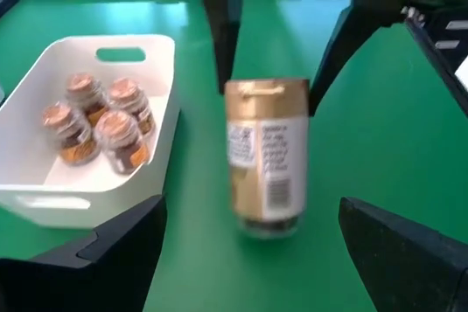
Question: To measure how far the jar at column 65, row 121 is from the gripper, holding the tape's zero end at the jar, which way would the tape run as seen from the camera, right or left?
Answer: Right.

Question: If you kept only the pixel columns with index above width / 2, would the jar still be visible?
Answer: No.

